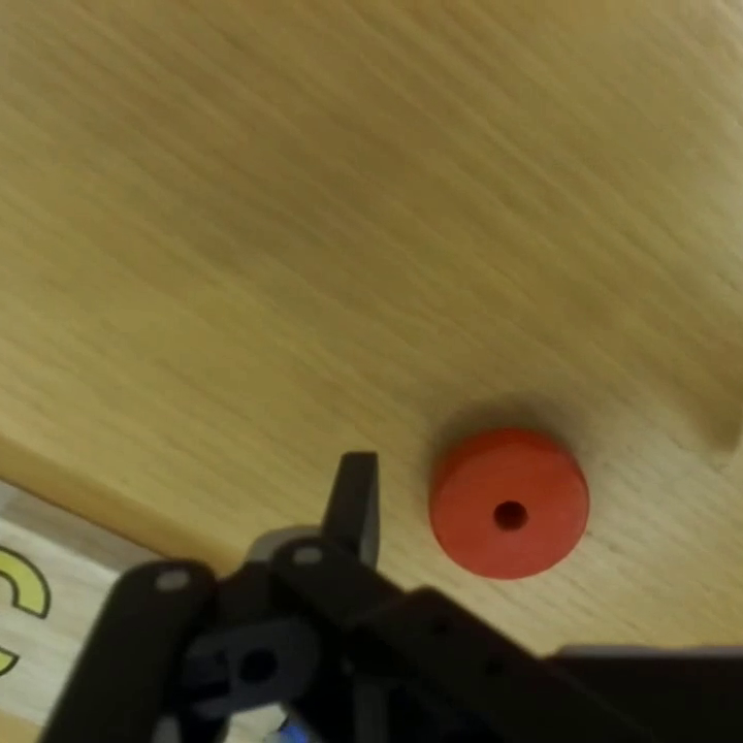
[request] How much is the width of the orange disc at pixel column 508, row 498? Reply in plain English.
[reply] The orange disc at pixel column 508, row 498 is approximately 1.4 inches in width.
